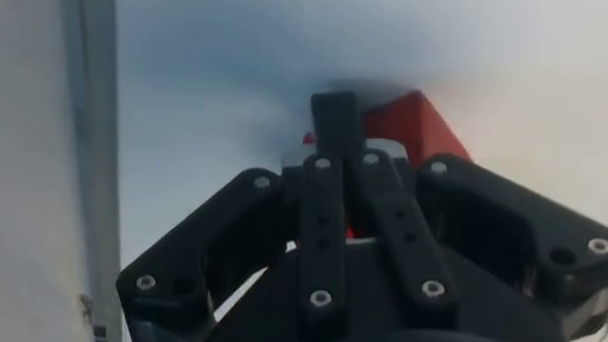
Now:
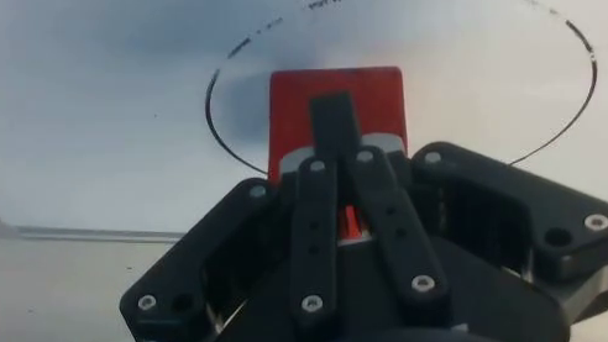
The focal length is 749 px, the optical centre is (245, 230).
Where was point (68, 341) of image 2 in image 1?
out of view
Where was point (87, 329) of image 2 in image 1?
out of view
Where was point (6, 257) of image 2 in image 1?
out of view
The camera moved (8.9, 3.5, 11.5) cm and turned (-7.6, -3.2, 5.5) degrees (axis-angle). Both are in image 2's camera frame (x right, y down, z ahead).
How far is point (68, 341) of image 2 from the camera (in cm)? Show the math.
In image 1: out of view, so can't triangulate
Depth ≈ 71.3 cm
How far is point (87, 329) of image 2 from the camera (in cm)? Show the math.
In image 1: out of view, so can't triangulate
Depth ≈ 67.4 cm
